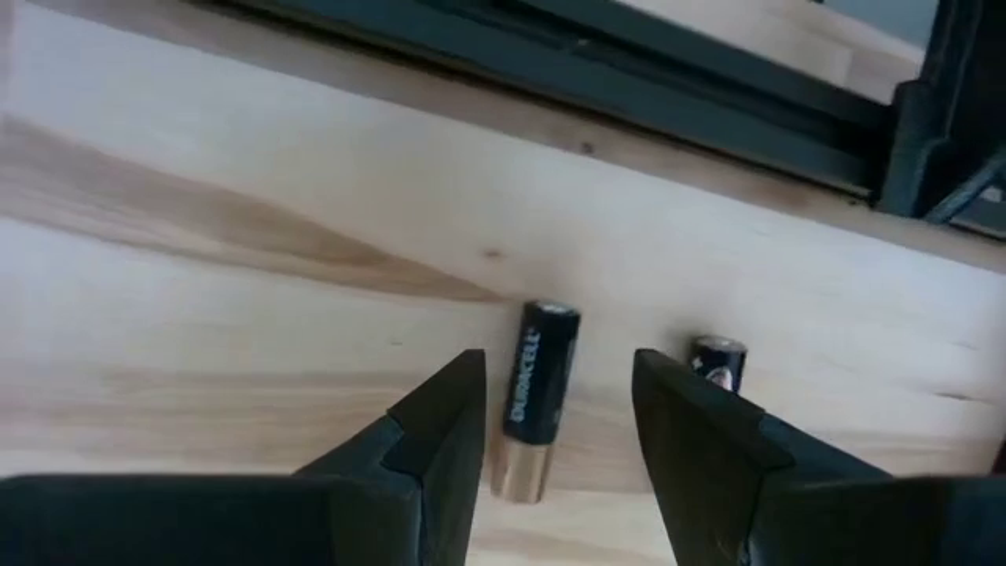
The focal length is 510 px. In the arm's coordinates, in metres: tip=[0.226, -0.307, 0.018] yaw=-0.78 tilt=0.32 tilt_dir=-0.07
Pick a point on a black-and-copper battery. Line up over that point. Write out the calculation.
Black-and-copper battery: pixel (535, 393)
Going straight down, the gripper lands at: (540, 354)
Gap right in the picture ≈ -0.001 m
Gap up in the picture ≈ -0.009 m
Picture right, in the arm's axes = (cos(yaw), sin(yaw)) = (cos(-0.78), sin(-0.78)) = (0.711, -0.703)
Picture up, in the arm's axes = (-sin(yaw), cos(yaw)) = (0.703, 0.711)
Move = gap right * picture right + gap up * picture up = -0.001 * (0.711, -0.703) + (-0.009) * (0.703, 0.711) = (-0.007, -0.006) m
Target = tip + move = (0.226, -0.307) + (-0.007, -0.006) = (0.219, -0.313) m
Distance to move = sqrt((-0.007)^2 + (-0.006)^2) = 0.009 m
Lined up before moving (within 0.02 m)? 0.009 < 0.02, so yes
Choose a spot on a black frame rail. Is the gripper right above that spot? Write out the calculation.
Black frame rail: pixel (678, 71)
Going straight down, the gripper lands at: (540, 354)
Gap right in the picture ≈ 0.029 m
Gap up in the picture ≈ 0.065 m
Picture right, in the arm's axes = (cos(yaw), sin(yaw)) = (cos(-0.78), sin(-0.78)) = (0.711, -0.703)
Picture up, in the arm's axes = (-sin(yaw), cos(yaw)) = (0.703, 0.711)
Move = gap right * picture right + gap up * picture up = 0.029 * (0.711, -0.703) + 0.065 * (0.703, 0.711) = (0.066, 0.026) m
Target = tip + move = (0.226, -0.307) + (0.066, 0.026) = (0.292, -0.281) m
Distance to move = sqrt(0.066^2 + 0.026^2) = 0.071 m
Lined up (within 0.02 m)? 0.071 >= 0.02, so no
